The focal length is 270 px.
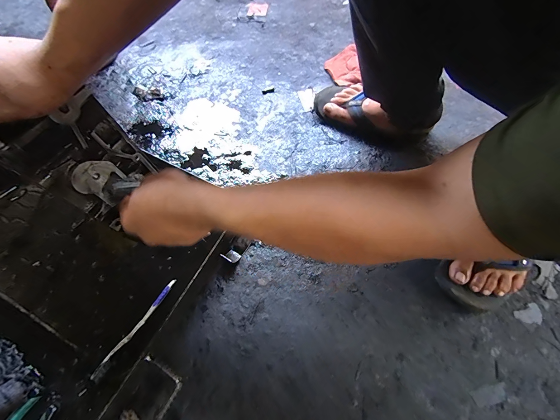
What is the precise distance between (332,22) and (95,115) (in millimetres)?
734

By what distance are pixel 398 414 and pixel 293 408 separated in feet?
0.503

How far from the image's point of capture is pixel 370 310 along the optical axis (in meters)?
0.450

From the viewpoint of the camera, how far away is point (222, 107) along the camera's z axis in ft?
2.196

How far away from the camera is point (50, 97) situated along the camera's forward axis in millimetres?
274

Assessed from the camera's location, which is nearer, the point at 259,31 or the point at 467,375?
the point at 467,375

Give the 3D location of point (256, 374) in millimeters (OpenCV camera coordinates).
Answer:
(-37, 259, 418)

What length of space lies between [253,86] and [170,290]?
0.526 m

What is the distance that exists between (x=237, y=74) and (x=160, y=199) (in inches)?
22.36

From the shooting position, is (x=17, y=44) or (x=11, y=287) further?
(x=11, y=287)

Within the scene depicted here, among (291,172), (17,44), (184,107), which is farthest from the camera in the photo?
(184,107)

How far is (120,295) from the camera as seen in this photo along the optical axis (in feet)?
1.551

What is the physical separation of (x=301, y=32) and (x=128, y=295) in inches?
31.54

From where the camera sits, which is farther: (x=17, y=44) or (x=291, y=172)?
(x=291, y=172)

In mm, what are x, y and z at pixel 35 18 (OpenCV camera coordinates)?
(-763, -599, 860)

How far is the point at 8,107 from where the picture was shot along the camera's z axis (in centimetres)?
26.1

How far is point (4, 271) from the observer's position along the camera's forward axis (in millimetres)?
499

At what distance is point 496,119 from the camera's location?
61.1 centimetres

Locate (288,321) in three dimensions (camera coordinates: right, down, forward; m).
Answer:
(0.015, 0.189, 0.452)

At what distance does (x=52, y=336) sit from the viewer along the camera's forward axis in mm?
454

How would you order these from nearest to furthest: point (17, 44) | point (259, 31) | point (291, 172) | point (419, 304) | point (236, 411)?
point (17, 44) < point (236, 411) < point (419, 304) < point (291, 172) < point (259, 31)

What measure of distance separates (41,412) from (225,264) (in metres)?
0.338

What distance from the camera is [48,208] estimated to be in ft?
1.772
